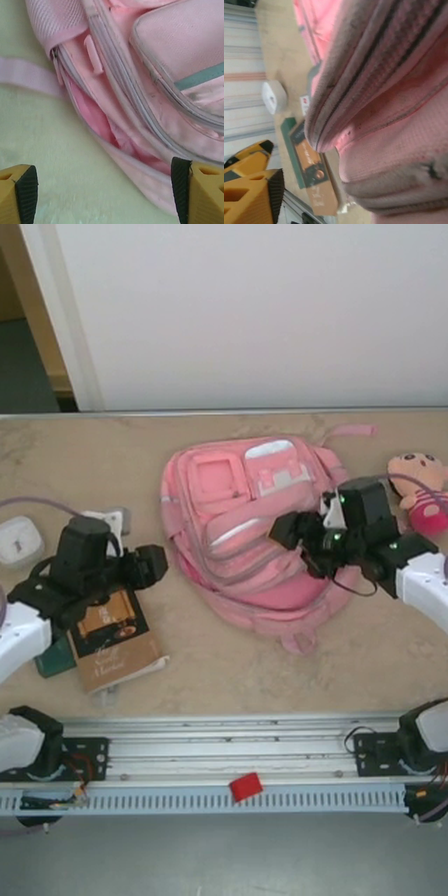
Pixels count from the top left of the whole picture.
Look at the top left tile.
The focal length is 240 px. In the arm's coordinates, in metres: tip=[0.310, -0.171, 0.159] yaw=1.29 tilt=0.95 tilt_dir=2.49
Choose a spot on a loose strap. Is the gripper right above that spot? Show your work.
Loose strap: pixel (11, 70)
Where the gripper would land: (30, 179)
Gap right in the image ≈ -0.030 m
Gap up in the image ≈ 0.096 m
Image right, in the arm's axes = (cos(yaw), sin(yaw)) = (cos(1.29), sin(1.29)) = (0.277, 0.961)
Image up, in the arm's axes = (-sin(yaw), cos(yaw)) = (-0.961, 0.277)
Move = gap right × image right + gap up × image up = -0.030 × (0.277, 0.961) + 0.096 × (-0.961, 0.277) = (-0.101, -0.002) m
Target = tip + move = (0.310, -0.171) + (-0.101, -0.002) = (0.209, -0.173) m
Length of the move = √((-0.101)² + (-0.002)²) = 0.101 m
Lined up (within 0.02 m)? 0.101 ≥ 0.02, so no
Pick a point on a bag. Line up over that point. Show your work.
Bag: pixel (202, 43)
Where the gripper would land: (30, 179)
Gap right in the image ≈ 0.133 m
Gap up in the image ≈ 0.124 m
Image right, in the arm's axes = (cos(yaw), sin(yaw)) = (cos(1.29), sin(1.29)) = (0.277, 0.961)
Image up, in the arm's axes = (-sin(yaw), cos(yaw)) = (-0.961, 0.277)
Move = gap right × image right + gap up × image up = 0.133 × (0.277, 0.961) + 0.124 × (-0.961, 0.277) = (-0.082, 0.162) m
Target = tip + move = (0.310, -0.171) + (-0.082, 0.162) = (0.228, -0.009) m
Length of the move = √((-0.082)² + 0.162²) = 0.182 m
Lined up before the move (within 0.02 m)? 0.182 ≥ 0.02, so no
